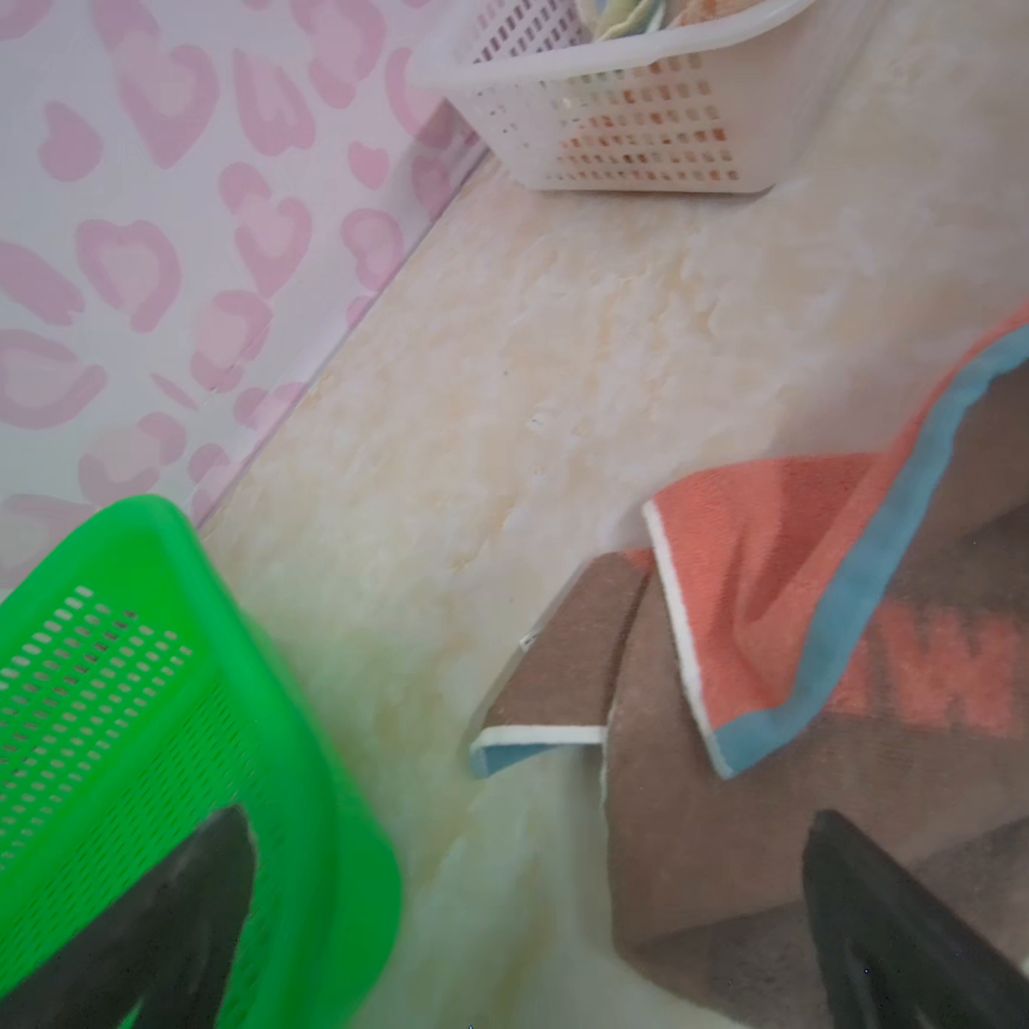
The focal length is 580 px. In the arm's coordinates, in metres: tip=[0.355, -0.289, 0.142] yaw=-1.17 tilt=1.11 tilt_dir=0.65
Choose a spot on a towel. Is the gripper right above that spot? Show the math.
Towel: pixel (963, 630)
Where the gripper would land: (673, 880)
Gap right in the picture ≈ 0.099 m
Gap up in the picture ≈ 0.058 m
Picture right, in the arm's axes = (cos(yaw), sin(yaw)) = (cos(-1.17), sin(-1.17)) = (0.390, -0.921)
Picture up, in the arm's axes = (-sin(yaw), cos(yaw)) = (0.921, 0.390)
Move = gap right × picture right + gap up × picture up = 0.099 × (0.390, -0.921) + 0.058 × (0.921, 0.390) = (0.092, -0.069) m
Goal = tip + move = (0.355, -0.289) + (0.092, -0.069) = (0.447, -0.358) m
Length of the move = √(0.092² + (-0.069)²) = 0.115 m
Lined up (within 0.02 m)? 0.115 ≥ 0.02, so no
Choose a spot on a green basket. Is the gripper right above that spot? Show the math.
Green basket: pixel (111, 716)
Where the gripper would land: (673, 880)
Gap right in the picture ≈ -0.301 m
Gap up in the picture ≈ 0.082 m
Picture right, in the arm's axes = (cos(yaw), sin(yaw)) = (cos(-1.17), sin(-1.17)) = (0.390, -0.921)
Picture up, in the arm's axes = (-sin(yaw), cos(yaw)) = (0.921, 0.390)
Move = gap right × picture right + gap up × picture up = -0.301 × (0.390, -0.921) + 0.082 × (0.921, 0.390) = (-0.042, 0.309) m
Goal = tip + move = (0.355, -0.289) + (-0.042, 0.309) = (0.313, 0.020) m
Length of the move = √((-0.042)² + 0.309²) = 0.312 m
Lined up (within 0.02 m)? 0.312 ≥ 0.02, so no
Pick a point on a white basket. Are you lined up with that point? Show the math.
White basket: pixel (689, 109)
Where the gripper would land: (673, 880)
Gap right in the picture ≈ 0.067 m
Gap up in the picture ≈ 0.306 m
Picture right, in the arm's axes = (cos(yaw), sin(yaw)) = (cos(-1.17), sin(-1.17)) = (0.390, -0.921)
Picture up, in the arm's axes = (-sin(yaw), cos(yaw)) = (0.921, 0.390)
Move = gap right × picture right + gap up × picture up = 0.067 × (0.390, -0.921) + 0.306 × (0.921, 0.390) = (0.308, 0.058) m
Goal = tip + move = (0.355, -0.289) + (0.308, 0.058) = (0.663, -0.231) m
Length of the move = √(0.308² + 0.058²) = 0.313 m
Lined up (within 0.02 m)? 0.313 ≥ 0.02, so no
